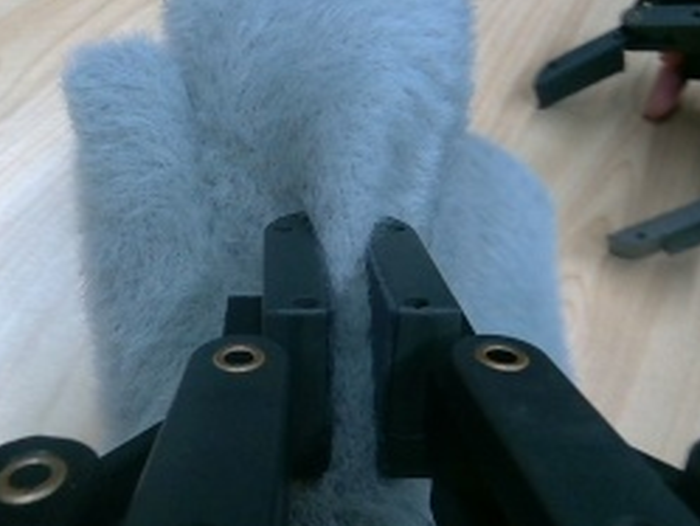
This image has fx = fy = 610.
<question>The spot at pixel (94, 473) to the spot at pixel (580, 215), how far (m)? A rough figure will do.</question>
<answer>Straight line: 0.26 m.</answer>
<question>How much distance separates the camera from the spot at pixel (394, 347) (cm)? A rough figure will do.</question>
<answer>It's roughly 9 cm from the lens.</answer>
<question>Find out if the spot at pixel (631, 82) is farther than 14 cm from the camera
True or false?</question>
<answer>True</answer>
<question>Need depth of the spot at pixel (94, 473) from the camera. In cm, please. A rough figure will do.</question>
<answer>Somewhere near 6 cm.</answer>
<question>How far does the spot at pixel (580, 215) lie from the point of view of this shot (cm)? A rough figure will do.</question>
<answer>28 cm.</answer>
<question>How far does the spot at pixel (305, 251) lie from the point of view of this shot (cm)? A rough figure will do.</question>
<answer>It's 11 cm away.</answer>
